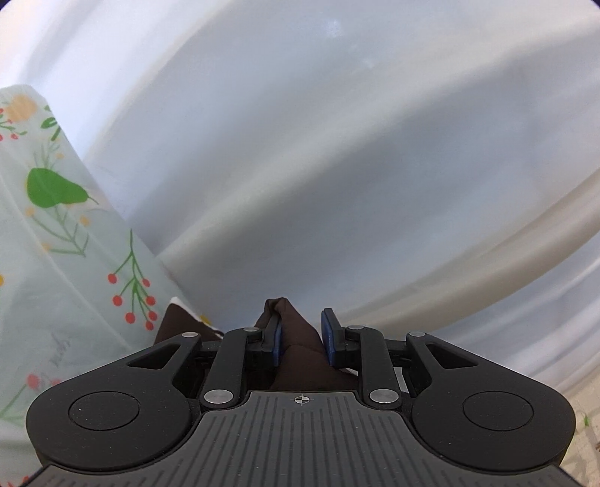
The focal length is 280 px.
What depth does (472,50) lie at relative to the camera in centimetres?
20.6

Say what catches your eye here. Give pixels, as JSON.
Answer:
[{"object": "dark brown garment", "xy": [300, 352]}, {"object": "floral sheet", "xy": [56, 244]}]

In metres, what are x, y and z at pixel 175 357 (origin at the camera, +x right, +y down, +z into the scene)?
(-0.038, 0.034, 0.076)

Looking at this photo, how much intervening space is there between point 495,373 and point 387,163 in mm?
273

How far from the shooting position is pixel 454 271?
34.3 centimetres

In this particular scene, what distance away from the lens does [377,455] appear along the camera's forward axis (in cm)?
4.1

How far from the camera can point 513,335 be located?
39.1 cm

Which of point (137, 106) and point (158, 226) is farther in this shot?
point (158, 226)

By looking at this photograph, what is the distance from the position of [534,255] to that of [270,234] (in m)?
0.357

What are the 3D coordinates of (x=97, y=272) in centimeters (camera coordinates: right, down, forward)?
(-20.5, 2.5, 23.2)

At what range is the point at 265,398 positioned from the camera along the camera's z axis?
2.37 inches

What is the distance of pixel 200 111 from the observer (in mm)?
275

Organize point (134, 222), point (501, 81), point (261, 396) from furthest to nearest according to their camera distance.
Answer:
point (134, 222) > point (501, 81) > point (261, 396)

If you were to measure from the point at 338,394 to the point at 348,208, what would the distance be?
284 mm

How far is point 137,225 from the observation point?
1.123 ft

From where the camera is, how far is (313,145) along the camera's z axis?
0.955ft

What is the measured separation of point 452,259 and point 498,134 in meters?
0.176

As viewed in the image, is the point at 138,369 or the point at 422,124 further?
the point at 422,124
